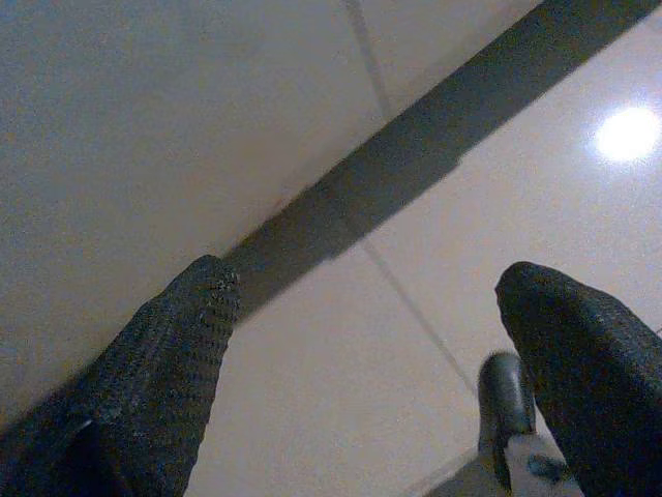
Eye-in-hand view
does the spot at column 423, row 275 sit further than 160 centimetres away from the lens
Reply YES or NO.
Answer: NO
Compute the depth of the pale floor tiles at column 341, row 414 in camera coordinates.
Answer: 65.6 centimetres
What is the distance between the camera and the spot at column 531, row 337?
Answer: 8.8 centimetres
Which one is deeper in the image, the spot at column 189, row 415 or the spot at column 430, row 282?
Answer: the spot at column 430, row 282
depth from camera for the spot at column 326, row 427
Answer: 66.0 centimetres
